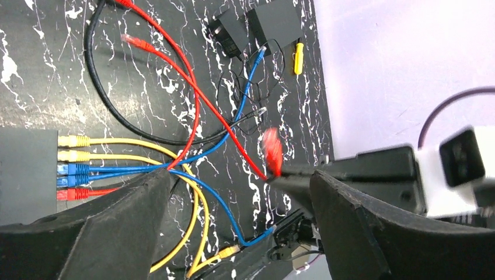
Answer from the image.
Input: Once the picture is given a quarter turn to the right, is the red plug at 272,144 positioned lower or higher than the yellow plug at 69,141?
Output: lower
Input: To grab the red plug at 272,144 from the side while staying clear of the yellow plug at 69,141, approach from its left or right side, camera's view?
Output: right
